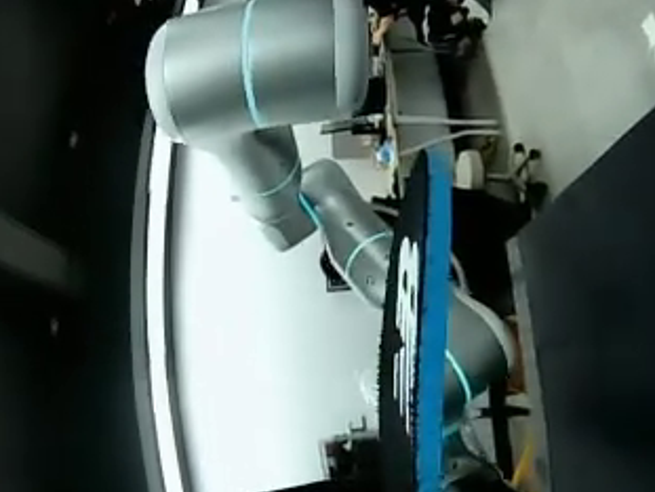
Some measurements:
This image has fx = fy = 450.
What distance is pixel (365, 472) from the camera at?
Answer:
I'd say 251.2 centimetres.
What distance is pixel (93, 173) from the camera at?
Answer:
I'd say 331.3 centimetres.
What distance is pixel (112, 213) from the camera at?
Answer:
I'd say 322.9 centimetres.
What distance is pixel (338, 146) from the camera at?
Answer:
I'd say 357.4 centimetres.
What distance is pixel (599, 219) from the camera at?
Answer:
I'd say 60.4 centimetres.
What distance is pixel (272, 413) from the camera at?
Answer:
I'd say 306.1 centimetres.
